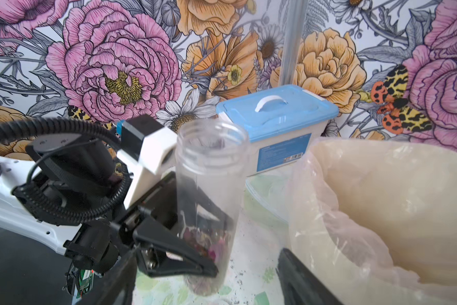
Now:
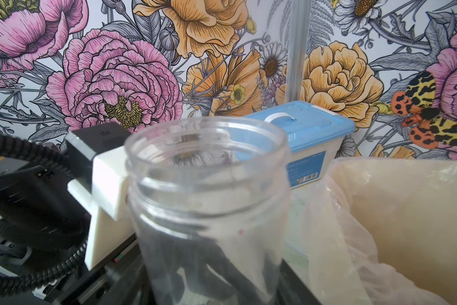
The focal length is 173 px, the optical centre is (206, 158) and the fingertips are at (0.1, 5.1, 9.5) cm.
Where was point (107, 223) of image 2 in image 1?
[145, 177]
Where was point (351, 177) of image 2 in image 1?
[328, 153]
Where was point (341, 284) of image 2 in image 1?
[310, 225]
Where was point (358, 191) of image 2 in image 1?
[332, 165]
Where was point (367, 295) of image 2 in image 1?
[326, 230]
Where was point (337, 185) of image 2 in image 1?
[316, 159]
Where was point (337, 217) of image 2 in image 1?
[313, 182]
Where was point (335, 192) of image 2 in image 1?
[314, 164]
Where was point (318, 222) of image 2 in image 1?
[298, 187]
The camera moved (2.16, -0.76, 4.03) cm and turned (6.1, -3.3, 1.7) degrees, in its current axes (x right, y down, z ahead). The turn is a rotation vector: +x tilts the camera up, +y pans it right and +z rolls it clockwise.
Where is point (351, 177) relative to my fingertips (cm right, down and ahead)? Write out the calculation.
Match in image 1: (328, 153)
Lens distortion: small
With the camera's turn undone = (328, 153) rotated by (-6.1, 3.3, -1.7) degrees = (344, 168)
Disparity in y = 168 - 177 = -9 px, too small to triangulate
Estimated depth ≈ 23.3 cm
Right of the camera ≈ 19.6 cm
Down from the camera ≈ 2.3 cm
From the fingertips = (right, down, depth) - fingertips = (19.6, 2.3, 23.3) - (0.1, 5.1, 9.5) = (19.5, -2.8, 13.8) cm
Between the fingers? no
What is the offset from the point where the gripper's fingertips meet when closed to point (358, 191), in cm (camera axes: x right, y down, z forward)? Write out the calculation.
Match in image 1: (332, 165)
Lens distortion: small, but non-square pixels can throw off triangulation
Estimated depth ≈ 23.9 cm
Right of the camera ≈ 21.2 cm
Down from the camera ≈ 4.2 cm
From the fingertips = (right, down, depth) - fingertips = (21.2, 4.2, 23.9) - (0.1, 5.1, 9.5) = (21.1, -0.9, 14.4) cm
Between the fingers? no
